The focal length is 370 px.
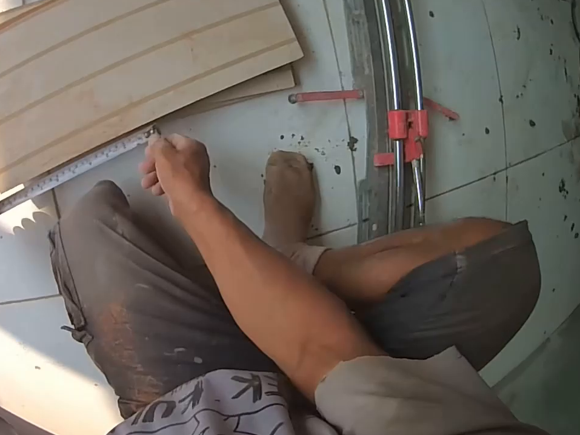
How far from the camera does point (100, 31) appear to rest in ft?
1.358

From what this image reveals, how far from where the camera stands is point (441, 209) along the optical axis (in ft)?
2.616

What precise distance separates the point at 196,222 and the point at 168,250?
6.9 cm

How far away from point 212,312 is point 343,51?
486 mm

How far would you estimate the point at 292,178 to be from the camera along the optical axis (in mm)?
583

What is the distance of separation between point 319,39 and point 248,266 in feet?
1.432

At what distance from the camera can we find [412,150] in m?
0.616

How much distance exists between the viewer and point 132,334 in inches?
15.58

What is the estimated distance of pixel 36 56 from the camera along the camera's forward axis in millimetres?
382

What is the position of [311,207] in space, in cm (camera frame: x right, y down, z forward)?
(3.6, -1.7, 62.9)

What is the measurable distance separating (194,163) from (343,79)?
35.3cm

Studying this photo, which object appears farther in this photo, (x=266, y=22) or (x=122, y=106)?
(x=266, y=22)

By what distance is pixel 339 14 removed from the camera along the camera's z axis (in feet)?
1.972

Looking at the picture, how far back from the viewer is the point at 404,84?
27.06 inches

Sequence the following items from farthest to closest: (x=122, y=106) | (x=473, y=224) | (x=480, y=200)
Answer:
(x=480, y=200)
(x=122, y=106)
(x=473, y=224)

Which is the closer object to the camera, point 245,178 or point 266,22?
point 266,22

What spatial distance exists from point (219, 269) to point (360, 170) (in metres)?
0.383

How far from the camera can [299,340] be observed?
0.330m

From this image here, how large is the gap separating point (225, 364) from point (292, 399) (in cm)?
11.8

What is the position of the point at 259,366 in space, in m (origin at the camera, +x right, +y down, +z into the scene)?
(-0.029, 0.175, 0.414)

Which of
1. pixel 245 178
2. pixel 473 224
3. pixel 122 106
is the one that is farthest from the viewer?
pixel 245 178

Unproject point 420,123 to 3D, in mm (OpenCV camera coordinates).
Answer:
(234, -156, 613)

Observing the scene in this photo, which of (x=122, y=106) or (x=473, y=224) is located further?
(x=122, y=106)
